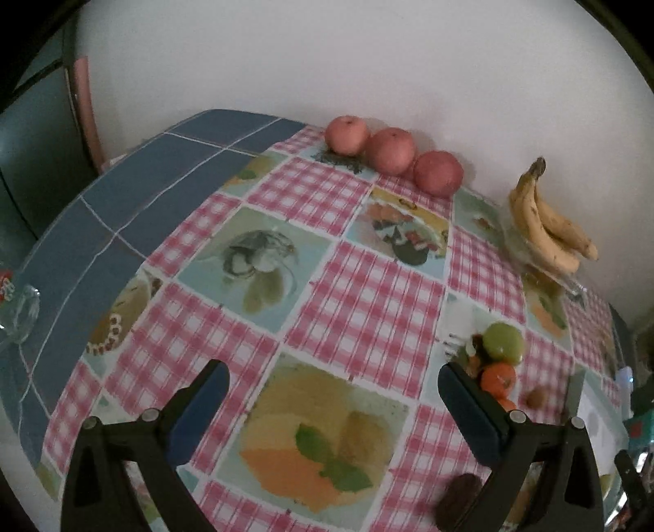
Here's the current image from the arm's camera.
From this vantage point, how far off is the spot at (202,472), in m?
I'd say 0.128 m.
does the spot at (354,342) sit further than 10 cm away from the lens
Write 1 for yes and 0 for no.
1
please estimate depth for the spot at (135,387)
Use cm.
14.8 cm.
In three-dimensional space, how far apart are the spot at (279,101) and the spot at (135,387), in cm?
Best guess: 52.8 cm.
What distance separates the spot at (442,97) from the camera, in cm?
The spot at (442,97) sits about 29.3 cm away.
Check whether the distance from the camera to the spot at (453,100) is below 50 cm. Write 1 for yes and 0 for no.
1
